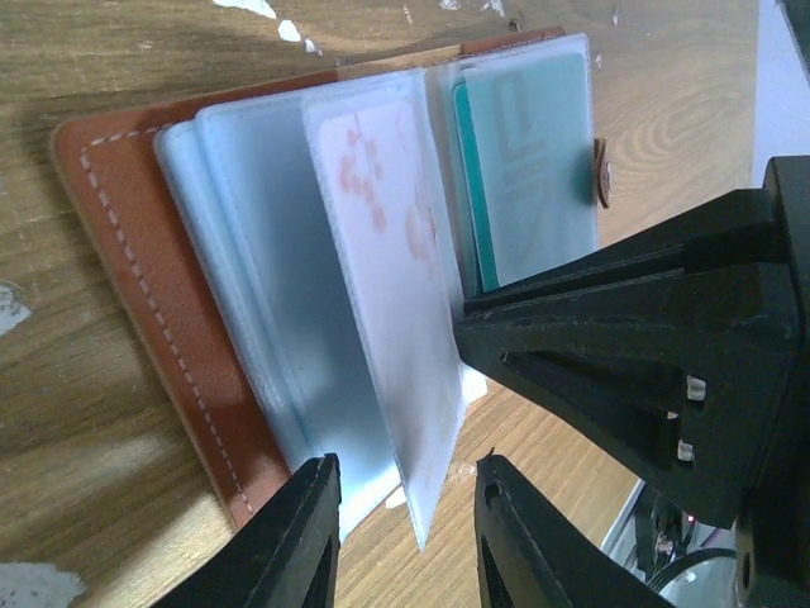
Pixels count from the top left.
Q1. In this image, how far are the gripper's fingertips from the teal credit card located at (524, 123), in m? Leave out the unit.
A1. 0.108

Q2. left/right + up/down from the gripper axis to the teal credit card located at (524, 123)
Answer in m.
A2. right by 0.035, up by 0.058

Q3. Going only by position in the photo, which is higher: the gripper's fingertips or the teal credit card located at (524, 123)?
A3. the teal credit card located at (524, 123)

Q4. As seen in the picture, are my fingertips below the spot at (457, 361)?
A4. yes

